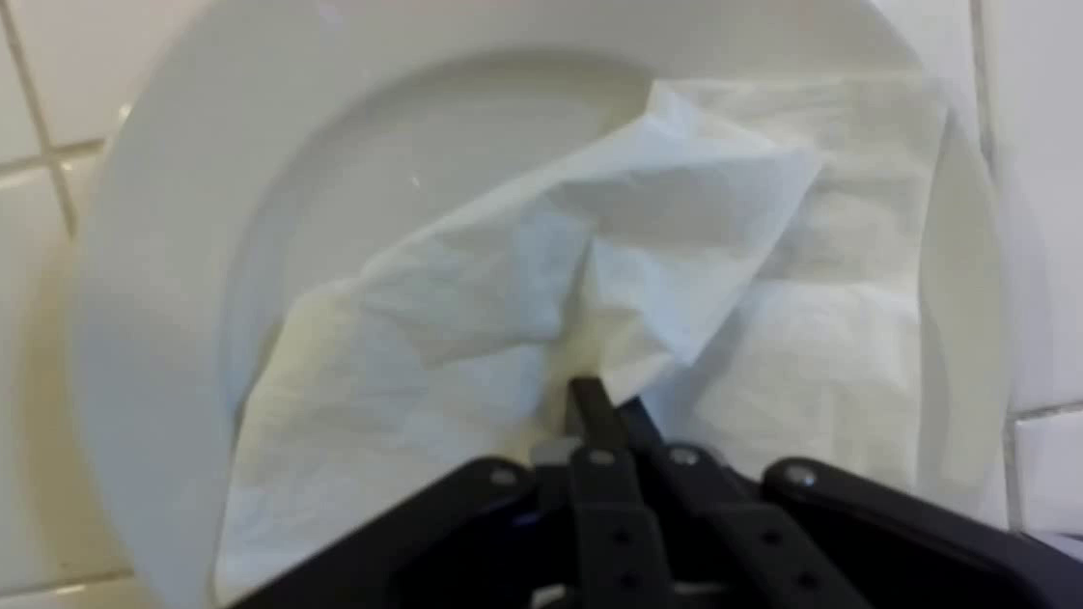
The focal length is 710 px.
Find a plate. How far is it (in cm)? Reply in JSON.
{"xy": [334, 114], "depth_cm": 16.8}
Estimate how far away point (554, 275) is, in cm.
17.0
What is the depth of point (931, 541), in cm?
10.3
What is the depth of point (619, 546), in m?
0.096
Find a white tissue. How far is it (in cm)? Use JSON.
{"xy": [578, 276], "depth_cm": 17.0}
